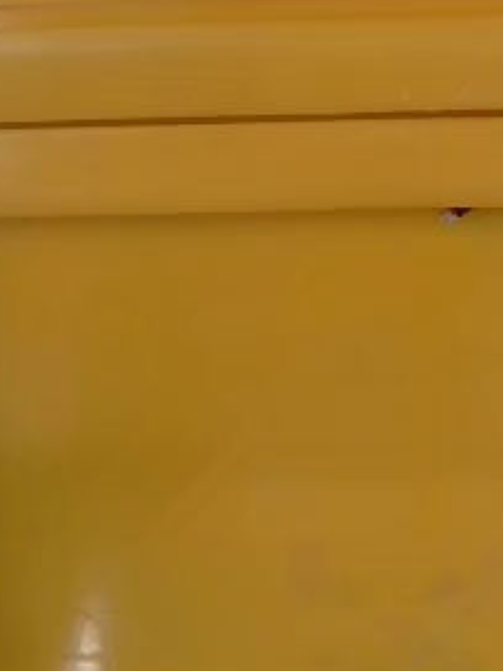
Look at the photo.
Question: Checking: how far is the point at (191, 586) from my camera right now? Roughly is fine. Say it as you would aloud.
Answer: Twenty-seven centimetres.

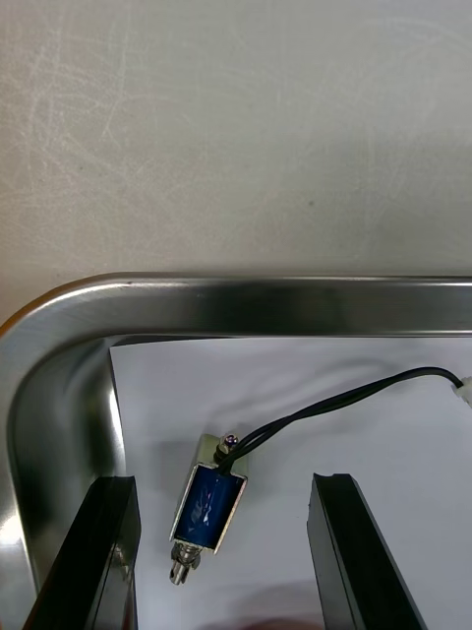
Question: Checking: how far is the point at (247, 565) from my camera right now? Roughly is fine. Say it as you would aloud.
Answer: Thirteen centimetres.

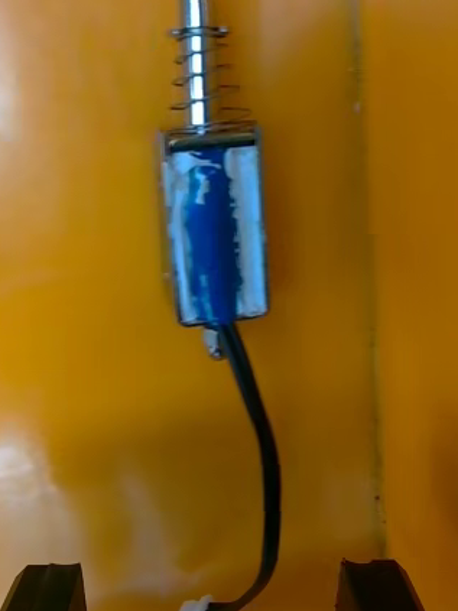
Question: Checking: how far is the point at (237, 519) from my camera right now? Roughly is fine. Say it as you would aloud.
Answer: Thirteen centimetres.

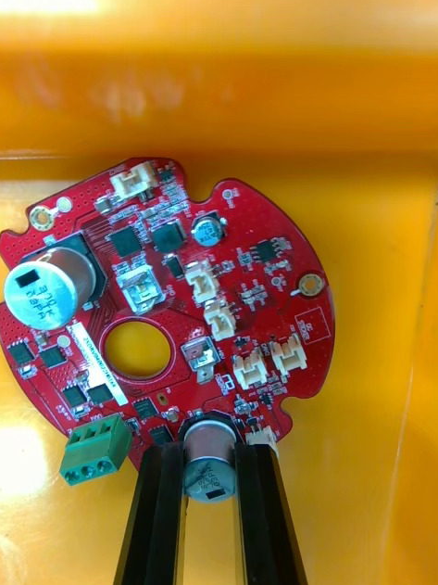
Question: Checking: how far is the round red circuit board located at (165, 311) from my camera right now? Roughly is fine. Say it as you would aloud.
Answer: Ten centimetres.

